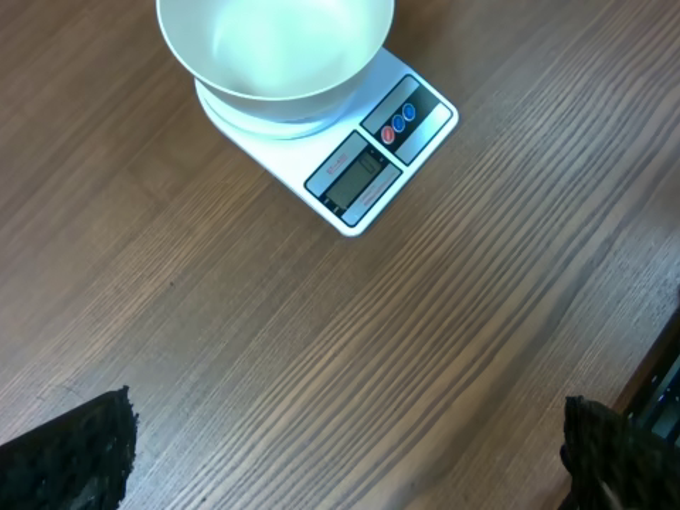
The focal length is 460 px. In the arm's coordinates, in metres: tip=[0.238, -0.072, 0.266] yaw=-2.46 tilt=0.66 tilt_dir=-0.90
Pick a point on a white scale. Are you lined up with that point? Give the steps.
White scale: at (346, 157)
Where the gripper would land if it went straight down: (350, 368)
Gap right in the image ~ -0.007 m
Gap up in the image ~ 0.172 m
Image right, in the arm's axes = (cos(yaw), sin(yaw)) = (cos(-2.46), sin(-2.46)) = (-0.777, -0.630)
Image up, in the arm's axes = (-sin(yaw), cos(yaw)) = (0.630, -0.777)
Move = gap right * image right + gap up * image up = -0.007 * (-0.777, -0.630) + 0.172 * (0.630, -0.777) = (0.114, -0.129) m
Goal = tip + move = (0.238, -0.072) + (0.114, -0.129) = (0.352, -0.201) m
Distance to move = sqrt(0.114**2 + (-0.129)**2) = 0.172 m
Lined up (within 0.02 m)? 0.172 >= 0.02, so no
